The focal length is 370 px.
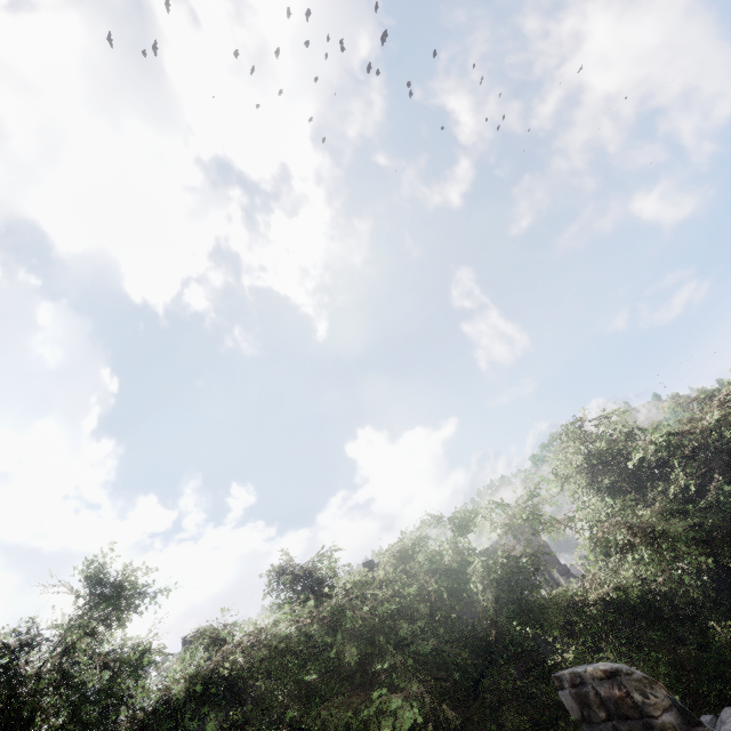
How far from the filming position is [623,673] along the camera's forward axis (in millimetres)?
4207

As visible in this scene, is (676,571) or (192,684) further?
(676,571)

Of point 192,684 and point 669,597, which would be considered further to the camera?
point 669,597

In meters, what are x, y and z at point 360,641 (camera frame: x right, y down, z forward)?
(-0.10, 5.14, 6.80)

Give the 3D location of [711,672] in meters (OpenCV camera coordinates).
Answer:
(7.83, 6.95, 8.28)

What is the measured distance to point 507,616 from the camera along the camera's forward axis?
793 centimetres

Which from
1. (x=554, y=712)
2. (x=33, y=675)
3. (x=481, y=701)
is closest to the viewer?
(x=33, y=675)

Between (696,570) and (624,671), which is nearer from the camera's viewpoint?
(624,671)

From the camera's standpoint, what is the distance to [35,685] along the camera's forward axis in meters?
5.41

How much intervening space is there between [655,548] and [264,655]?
30.4 feet

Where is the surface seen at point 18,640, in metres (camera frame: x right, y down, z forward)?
(-5.55, 4.39, 5.85)

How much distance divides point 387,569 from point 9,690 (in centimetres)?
947

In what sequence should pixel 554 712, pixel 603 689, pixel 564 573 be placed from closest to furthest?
pixel 603 689 → pixel 554 712 → pixel 564 573

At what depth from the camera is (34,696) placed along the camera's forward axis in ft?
17.7

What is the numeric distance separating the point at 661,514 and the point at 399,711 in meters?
8.76

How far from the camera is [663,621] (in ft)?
38.1

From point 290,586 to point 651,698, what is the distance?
28.5 feet

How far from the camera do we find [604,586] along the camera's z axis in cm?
1135

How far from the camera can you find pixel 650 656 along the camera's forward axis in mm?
10109

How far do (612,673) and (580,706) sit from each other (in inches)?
33.8

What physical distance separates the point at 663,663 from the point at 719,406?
6704mm

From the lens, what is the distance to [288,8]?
194 feet

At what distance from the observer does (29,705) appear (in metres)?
5.24
